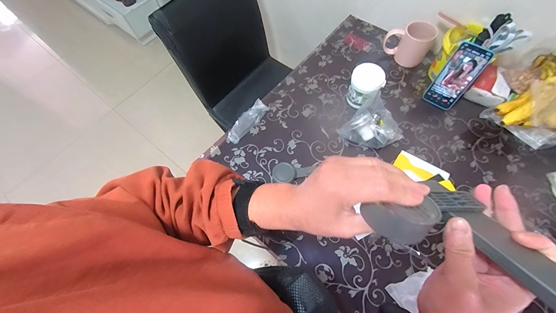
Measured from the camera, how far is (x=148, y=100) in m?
1.861

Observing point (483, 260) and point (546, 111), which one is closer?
point (483, 260)

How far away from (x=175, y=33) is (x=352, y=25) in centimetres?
61.7

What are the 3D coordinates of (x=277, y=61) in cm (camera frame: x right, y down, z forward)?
(-0.1, -47.9, 123.7)

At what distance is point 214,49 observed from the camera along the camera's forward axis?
0.987 m

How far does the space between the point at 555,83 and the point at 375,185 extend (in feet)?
2.412

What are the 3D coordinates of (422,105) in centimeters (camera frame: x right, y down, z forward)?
(42.5, -15.0, 71.7)

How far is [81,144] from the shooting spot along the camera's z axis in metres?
1.847

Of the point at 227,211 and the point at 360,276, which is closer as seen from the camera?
the point at 227,211

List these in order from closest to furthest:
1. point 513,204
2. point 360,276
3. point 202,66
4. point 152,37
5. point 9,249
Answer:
point 9,249
point 513,204
point 360,276
point 202,66
point 152,37

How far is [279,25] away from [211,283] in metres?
1.193

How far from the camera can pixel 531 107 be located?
0.581 m

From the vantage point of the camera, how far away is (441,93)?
2.244 feet

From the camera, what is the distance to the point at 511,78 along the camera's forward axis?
67.1 cm

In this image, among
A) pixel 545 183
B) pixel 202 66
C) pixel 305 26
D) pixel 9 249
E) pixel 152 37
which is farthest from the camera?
pixel 152 37

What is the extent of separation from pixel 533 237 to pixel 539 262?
19 mm

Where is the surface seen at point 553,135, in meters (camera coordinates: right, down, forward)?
(0.679, -0.052, 0.603)

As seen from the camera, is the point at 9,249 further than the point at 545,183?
No

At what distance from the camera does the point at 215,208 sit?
0.907 ft

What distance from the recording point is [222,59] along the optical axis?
1.030 metres

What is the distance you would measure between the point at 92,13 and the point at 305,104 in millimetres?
2098

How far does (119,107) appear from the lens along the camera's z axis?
1.766 meters

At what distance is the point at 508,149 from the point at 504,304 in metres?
0.654
